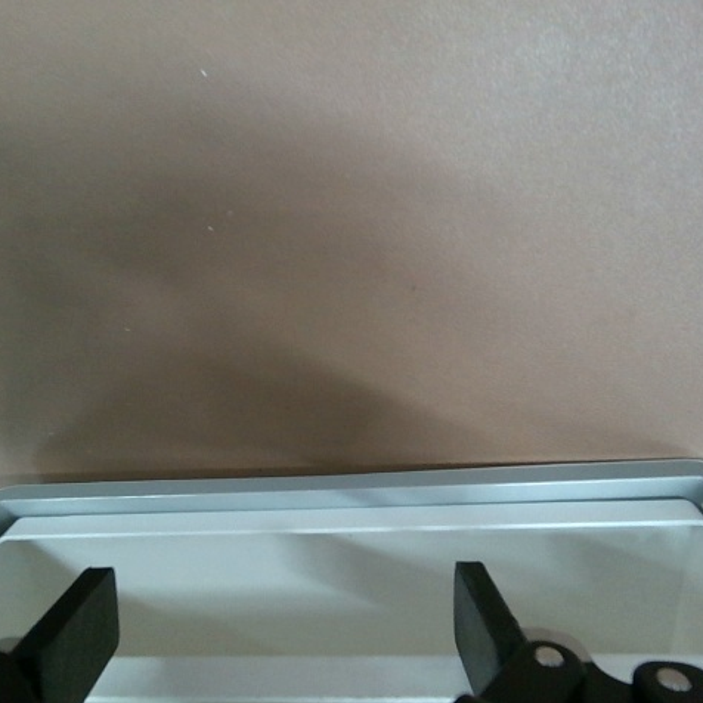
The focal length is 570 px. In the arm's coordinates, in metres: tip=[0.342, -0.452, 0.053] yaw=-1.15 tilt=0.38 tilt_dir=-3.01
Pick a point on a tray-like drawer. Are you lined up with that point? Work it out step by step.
Tray-like drawer: pixel (349, 486)
Going straight down, the gripper lands at: (316, 452)
Error right in the picture ~ 0.014 m
Error up in the picture ~ -0.006 m
Picture right, in the arm's axes = (cos(yaw), sin(yaw)) = (cos(-1.15), sin(-1.15)) = (0.408, -0.913)
Picture up, in the arm's axes = (-sin(yaw), cos(yaw)) = (0.913, 0.408)
Move = error right * picture right + error up * picture up = 0.014 * (0.408, -0.913) + (-0.006) * (0.913, 0.408) = (0.000, -0.015) m
Goal = tip + move = (0.342, -0.452) + (0.000, -0.015) = (0.342, -0.467) m
Distance to move = sqrt(0.000**2 + (-0.015)**2) = 0.015 m
Lined up (within 0.02 m)? 0.015 < 0.02, so yes
